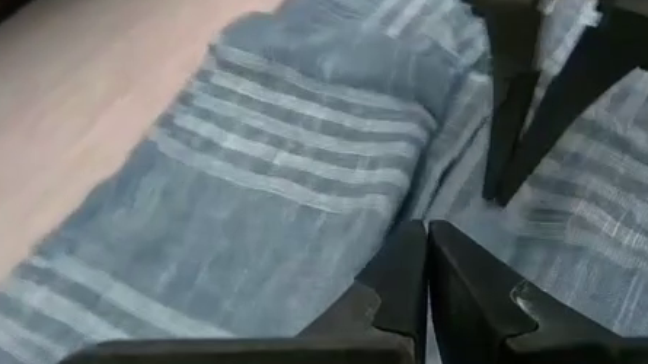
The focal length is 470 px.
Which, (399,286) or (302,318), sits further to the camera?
(302,318)

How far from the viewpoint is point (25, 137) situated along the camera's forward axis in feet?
1.016

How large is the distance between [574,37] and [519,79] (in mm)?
130

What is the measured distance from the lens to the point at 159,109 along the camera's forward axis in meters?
0.298

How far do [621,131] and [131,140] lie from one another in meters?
0.263

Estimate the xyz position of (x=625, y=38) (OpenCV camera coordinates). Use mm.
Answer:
(90, -43, 128)

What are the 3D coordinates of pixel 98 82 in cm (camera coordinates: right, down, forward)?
(-14.7, -6.6, 32.5)

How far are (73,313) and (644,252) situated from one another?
237mm

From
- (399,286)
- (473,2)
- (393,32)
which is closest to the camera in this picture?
(399,286)

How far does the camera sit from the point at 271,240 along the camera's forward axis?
21.9 cm

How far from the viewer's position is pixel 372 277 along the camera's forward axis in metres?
0.076

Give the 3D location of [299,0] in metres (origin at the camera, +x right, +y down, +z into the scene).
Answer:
(-0.015, -0.116, 0.302)

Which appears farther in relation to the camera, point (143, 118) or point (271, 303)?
point (143, 118)

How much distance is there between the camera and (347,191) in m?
0.218

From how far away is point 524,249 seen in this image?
188 millimetres

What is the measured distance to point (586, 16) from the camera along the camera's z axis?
25.5cm

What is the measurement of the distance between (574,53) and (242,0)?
26.2 cm

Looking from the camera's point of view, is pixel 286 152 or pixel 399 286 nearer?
pixel 399 286

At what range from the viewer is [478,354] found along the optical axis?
0.066 meters

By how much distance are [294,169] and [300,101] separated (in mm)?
41

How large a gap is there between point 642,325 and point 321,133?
16.2 cm

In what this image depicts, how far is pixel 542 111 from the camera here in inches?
6.02

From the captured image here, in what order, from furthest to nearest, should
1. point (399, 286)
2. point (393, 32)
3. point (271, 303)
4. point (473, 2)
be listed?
point (393, 32) > point (271, 303) > point (473, 2) > point (399, 286)
